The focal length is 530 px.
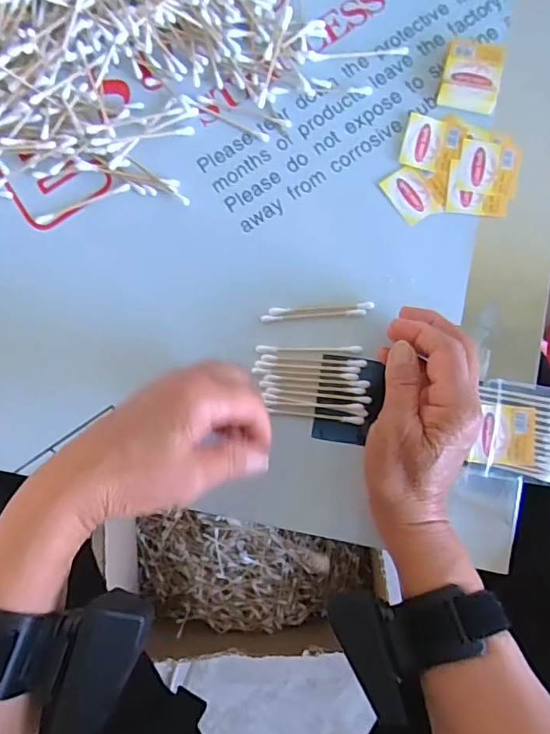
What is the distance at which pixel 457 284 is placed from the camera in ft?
1.230

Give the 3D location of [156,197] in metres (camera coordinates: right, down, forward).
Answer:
(-0.087, -0.124, 0.387)

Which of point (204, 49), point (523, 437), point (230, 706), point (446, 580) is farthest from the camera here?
point (230, 706)

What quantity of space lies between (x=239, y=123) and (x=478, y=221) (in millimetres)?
189

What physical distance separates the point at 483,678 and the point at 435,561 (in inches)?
2.31

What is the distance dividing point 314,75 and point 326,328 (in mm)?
190

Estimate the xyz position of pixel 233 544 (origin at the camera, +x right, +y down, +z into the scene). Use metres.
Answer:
(-0.057, 0.241, 0.715)

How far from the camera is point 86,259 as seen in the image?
389 millimetres

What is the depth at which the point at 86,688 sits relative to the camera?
247 mm

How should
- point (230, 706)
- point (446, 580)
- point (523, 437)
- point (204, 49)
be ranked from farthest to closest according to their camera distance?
point (230, 706) → point (204, 49) → point (523, 437) → point (446, 580)

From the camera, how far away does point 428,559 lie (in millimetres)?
296

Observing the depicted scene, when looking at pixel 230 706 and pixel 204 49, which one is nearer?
pixel 204 49

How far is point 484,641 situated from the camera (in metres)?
0.274

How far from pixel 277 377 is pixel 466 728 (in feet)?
0.734

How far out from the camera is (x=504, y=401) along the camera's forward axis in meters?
0.357

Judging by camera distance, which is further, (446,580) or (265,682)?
(265,682)

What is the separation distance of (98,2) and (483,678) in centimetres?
47.9

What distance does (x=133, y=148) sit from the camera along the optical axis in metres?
0.387

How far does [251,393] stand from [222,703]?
675 mm

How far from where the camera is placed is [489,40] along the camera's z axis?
39.3cm

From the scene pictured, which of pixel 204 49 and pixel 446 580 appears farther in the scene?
pixel 204 49

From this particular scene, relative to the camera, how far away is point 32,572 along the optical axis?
244 mm

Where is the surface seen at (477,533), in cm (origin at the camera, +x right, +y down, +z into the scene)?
(13.5, 11.1, 35.1)
